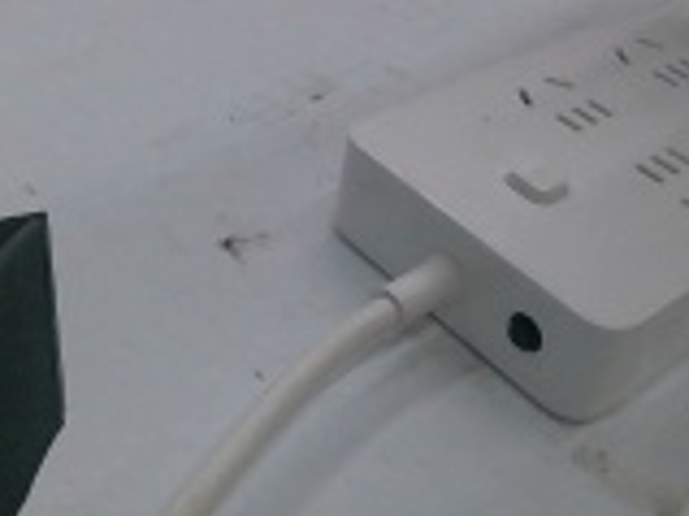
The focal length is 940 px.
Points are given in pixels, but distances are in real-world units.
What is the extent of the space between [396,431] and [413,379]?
0.016 m

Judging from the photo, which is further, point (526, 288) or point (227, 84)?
point (227, 84)

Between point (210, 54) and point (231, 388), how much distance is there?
0.144 m

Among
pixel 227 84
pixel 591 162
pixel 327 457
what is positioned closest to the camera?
pixel 327 457

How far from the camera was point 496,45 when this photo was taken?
13.13 inches

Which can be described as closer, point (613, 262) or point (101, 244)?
point (613, 262)

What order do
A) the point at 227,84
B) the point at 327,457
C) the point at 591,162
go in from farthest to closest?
1. the point at 227,84
2. the point at 591,162
3. the point at 327,457

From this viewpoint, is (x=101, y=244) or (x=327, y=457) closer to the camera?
(x=327, y=457)

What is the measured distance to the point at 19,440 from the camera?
95 millimetres

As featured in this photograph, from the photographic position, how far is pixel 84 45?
0.307 meters

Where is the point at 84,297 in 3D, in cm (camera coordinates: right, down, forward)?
(-6.2, 0.9, 22.1)

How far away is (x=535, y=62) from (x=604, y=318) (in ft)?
0.332

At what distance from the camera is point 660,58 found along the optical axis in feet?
0.902

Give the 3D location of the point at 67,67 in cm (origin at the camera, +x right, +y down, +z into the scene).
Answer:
(-8.9, -6.1, 29.7)

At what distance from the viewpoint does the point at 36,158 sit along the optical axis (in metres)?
0.260

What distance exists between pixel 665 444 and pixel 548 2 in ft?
0.686

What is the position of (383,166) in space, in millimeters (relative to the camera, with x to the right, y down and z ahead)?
(9, -21, 221)

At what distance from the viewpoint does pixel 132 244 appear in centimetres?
23.7

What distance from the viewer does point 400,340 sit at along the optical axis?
221mm

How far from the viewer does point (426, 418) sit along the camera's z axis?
204 millimetres

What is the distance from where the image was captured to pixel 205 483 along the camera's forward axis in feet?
0.576

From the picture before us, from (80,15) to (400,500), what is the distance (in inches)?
8.45

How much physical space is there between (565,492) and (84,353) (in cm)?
10.7
